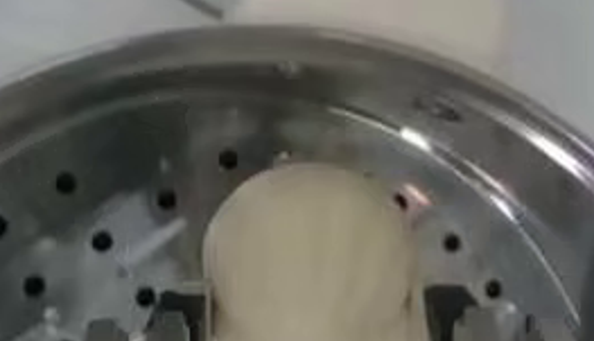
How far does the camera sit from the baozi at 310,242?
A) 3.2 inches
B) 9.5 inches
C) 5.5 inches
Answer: B) 9.5 inches
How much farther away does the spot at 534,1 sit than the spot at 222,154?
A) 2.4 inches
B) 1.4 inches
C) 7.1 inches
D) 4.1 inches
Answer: C) 7.1 inches
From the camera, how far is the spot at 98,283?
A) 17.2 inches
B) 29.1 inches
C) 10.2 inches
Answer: C) 10.2 inches
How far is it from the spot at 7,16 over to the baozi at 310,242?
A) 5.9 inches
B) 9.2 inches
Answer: B) 9.2 inches
